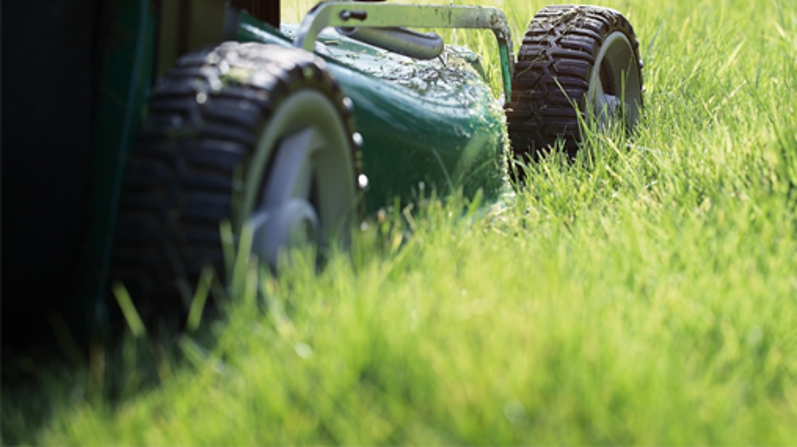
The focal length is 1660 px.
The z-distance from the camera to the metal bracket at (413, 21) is 5.3 feet.
